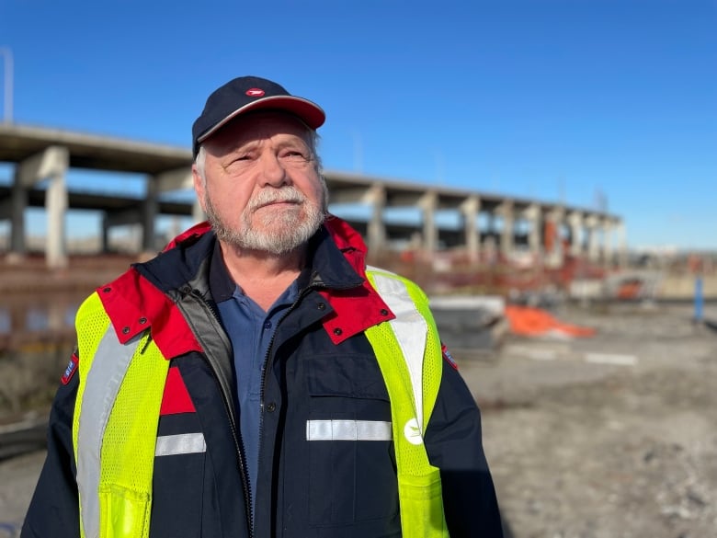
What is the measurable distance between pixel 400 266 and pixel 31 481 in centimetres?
1487

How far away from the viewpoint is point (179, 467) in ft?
5.35

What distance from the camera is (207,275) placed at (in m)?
2.03

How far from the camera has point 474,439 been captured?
5.82 ft

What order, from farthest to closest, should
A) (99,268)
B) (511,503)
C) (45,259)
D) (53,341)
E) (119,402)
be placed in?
(45,259)
(99,268)
(53,341)
(511,503)
(119,402)

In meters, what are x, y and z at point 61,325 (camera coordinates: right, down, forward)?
(-4.41, 0.83, 8.37)

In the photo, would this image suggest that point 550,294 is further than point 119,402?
Yes

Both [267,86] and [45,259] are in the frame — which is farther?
[45,259]

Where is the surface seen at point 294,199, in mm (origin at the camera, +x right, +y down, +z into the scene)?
(-228, -249, 2012)

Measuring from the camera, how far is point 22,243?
115ft

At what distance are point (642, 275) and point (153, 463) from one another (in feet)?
144

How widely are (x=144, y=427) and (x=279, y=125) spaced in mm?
1105

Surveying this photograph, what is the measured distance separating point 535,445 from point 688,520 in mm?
1847

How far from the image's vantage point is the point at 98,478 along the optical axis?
166 cm

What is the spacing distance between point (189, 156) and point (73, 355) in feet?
108

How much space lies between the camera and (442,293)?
21.3 metres

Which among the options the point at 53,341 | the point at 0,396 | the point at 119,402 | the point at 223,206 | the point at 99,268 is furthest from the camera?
the point at 99,268

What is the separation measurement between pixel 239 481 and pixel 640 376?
30.5ft

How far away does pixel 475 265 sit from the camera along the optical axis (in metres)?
29.2

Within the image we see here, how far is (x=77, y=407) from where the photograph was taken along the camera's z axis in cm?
174

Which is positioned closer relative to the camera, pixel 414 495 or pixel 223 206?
pixel 414 495

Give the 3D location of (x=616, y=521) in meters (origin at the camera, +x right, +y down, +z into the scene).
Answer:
(1.96, 1.92, 4.28)

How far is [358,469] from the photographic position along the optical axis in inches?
65.7
